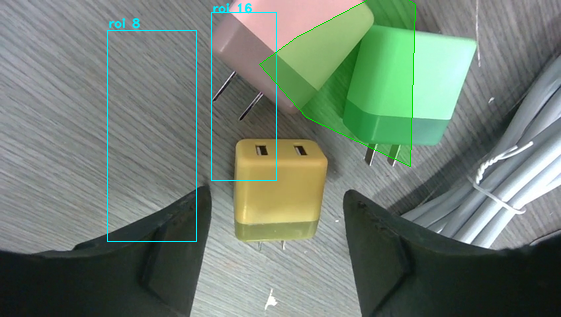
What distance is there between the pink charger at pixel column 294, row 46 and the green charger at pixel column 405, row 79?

They're about 4.5 centimetres apart.

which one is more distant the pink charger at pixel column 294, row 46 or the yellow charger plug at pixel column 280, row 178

I'd go with the yellow charger plug.

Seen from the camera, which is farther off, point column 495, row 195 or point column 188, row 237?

The farther one is point column 495, row 195.

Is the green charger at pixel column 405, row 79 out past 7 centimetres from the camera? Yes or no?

Yes

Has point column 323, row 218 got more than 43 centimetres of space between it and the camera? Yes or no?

No

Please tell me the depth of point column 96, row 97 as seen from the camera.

Approximately 11.9 centimetres.

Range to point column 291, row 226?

Its depth is about 13.4 centimetres.

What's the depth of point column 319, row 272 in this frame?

19.9 centimetres, roughly.

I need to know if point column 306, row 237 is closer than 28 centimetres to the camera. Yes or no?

Yes

